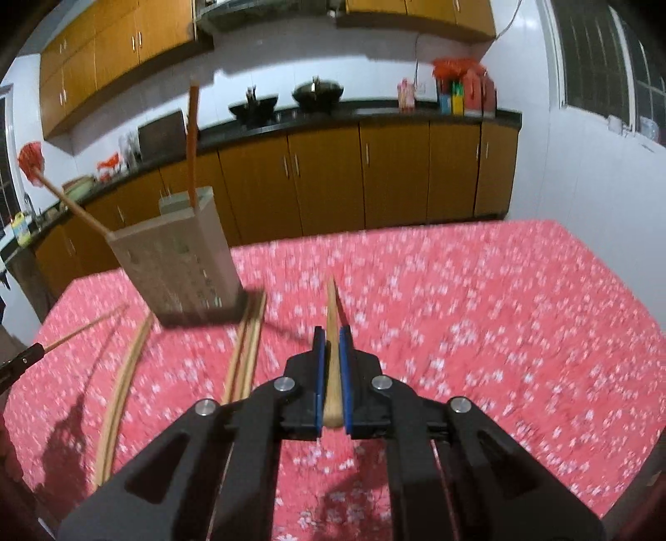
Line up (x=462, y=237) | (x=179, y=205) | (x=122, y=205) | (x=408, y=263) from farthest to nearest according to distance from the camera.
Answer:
1. (x=122, y=205)
2. (x=462, y=237)
3. (x=408, y=263)
4. (x=179, y=205)

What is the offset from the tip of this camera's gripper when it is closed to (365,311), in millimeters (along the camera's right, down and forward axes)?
(36, 8, 155)

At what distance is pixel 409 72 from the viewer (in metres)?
1.433

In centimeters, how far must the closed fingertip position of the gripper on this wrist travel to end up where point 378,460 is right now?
11.4

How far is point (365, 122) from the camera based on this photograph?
46.57 inches

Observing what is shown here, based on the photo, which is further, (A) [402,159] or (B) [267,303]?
(A) [402,159]

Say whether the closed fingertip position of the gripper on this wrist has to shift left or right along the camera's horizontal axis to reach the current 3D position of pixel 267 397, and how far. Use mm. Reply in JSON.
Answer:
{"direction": "left", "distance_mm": 21}

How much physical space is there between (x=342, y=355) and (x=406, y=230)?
0.362m

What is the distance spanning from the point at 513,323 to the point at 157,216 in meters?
1.706

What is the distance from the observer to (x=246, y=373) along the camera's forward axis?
225mm

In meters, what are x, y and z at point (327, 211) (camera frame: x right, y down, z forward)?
(-0.027, -0.353, 1.464)

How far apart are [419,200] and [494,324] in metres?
1.393

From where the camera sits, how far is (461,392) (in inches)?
7.35

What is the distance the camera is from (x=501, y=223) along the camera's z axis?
42.6 centimetres

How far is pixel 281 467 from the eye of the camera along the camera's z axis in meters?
0.153

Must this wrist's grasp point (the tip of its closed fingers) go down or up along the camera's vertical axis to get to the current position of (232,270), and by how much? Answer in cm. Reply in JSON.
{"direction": "up", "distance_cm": 3.8}

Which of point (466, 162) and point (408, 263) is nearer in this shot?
point (408, 263)

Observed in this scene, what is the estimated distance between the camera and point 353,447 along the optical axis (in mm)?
164

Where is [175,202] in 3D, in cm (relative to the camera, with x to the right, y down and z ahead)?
(-17.9, -8.0, 24.7)

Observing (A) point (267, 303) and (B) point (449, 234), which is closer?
(A) point (267, 303)

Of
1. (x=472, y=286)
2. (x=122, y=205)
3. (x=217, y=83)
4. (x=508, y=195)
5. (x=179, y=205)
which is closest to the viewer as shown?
(x=179, y=205)

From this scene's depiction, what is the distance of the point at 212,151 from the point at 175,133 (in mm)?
708

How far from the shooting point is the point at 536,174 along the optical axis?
1211 millimetres

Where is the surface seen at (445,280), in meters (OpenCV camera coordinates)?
(0.148, 0.012, 0.311)

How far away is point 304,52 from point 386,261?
5.929 feet

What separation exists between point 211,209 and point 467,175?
1.637 meters

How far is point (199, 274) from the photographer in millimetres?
244
